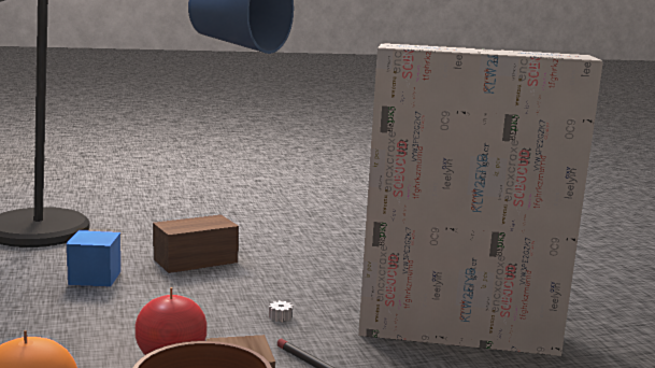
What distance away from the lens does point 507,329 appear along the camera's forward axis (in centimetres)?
77.5

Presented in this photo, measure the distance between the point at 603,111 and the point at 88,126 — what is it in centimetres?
153.1

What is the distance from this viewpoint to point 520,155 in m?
0.73

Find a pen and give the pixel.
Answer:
[318, 364]

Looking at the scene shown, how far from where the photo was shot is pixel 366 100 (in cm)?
241.9

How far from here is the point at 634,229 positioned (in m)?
1.22

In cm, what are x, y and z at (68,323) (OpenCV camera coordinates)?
(-26.0, 13.9, 78.9)

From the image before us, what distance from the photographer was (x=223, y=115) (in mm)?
2030

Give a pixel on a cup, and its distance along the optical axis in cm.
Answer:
(233, 10), 78.9 cm

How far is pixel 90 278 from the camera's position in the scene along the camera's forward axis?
88.4 cm

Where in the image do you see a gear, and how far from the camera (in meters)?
(281,311), 0.817 meters

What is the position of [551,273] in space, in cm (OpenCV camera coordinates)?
(21.2, 8.5, 75.6)

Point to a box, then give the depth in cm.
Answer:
(475,195), 74.7 cm

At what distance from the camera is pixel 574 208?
739 millimetres

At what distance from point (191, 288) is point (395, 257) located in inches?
10.05

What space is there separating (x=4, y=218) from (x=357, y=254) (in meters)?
0.47

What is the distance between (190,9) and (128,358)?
360 millimetres

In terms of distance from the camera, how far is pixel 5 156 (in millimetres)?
1473
